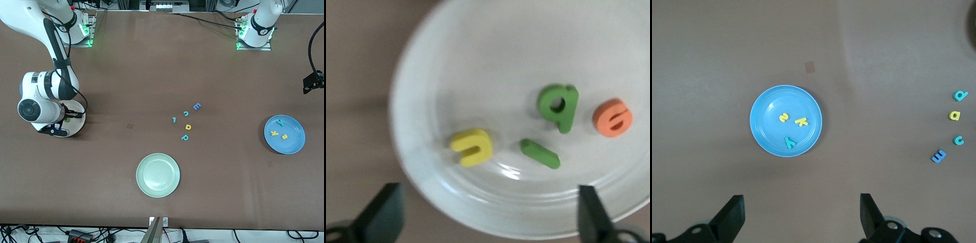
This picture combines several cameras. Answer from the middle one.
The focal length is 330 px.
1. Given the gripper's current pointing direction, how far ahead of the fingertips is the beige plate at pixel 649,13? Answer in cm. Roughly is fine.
4
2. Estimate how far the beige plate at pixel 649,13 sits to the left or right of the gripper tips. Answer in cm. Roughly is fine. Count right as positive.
9
